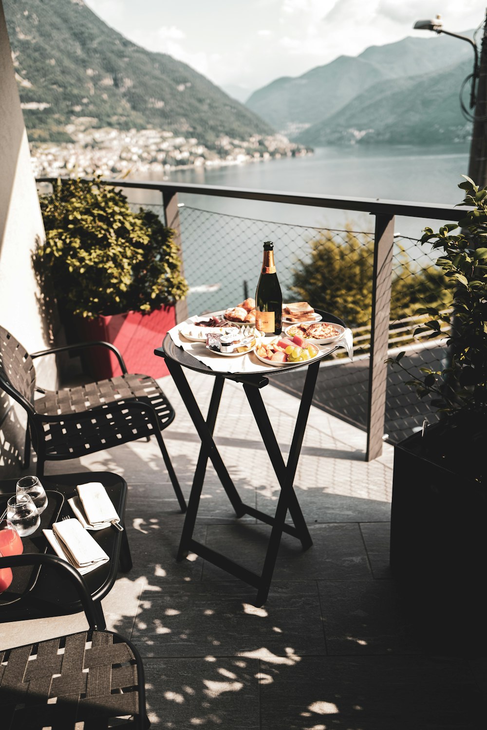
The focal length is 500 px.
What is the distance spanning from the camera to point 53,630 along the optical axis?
170 centimetres

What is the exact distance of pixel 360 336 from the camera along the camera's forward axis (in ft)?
29.0

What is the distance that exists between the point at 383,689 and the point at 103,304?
2.61 metres

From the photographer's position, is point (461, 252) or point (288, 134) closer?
point (461, 252)

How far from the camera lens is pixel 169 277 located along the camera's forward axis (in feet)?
11.0

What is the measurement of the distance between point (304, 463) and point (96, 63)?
24336 millimetres

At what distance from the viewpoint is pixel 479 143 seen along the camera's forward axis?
4707mm

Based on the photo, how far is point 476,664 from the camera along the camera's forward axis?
1475mm

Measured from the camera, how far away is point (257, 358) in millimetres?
1644

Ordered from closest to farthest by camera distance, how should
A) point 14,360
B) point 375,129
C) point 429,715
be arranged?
point 429,715
point 14,360
point 375,129

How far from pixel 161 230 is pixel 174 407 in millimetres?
1198

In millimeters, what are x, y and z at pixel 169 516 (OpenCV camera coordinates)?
(-328, 676, 2230)

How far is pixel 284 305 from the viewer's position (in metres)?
2.05

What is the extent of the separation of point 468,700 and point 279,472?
83 centimetres

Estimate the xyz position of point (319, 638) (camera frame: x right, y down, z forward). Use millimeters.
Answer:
(242, 869, 1592)

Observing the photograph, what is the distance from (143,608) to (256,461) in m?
1.01

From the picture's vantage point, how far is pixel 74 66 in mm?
18500

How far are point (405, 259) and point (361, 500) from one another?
948 cm

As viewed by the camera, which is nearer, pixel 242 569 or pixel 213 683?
pixel 213 683

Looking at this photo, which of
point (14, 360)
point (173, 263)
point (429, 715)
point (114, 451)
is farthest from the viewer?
point (173, 263)

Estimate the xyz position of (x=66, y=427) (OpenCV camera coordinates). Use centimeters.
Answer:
(-76, 27, 214)

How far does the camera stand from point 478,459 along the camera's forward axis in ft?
4.77
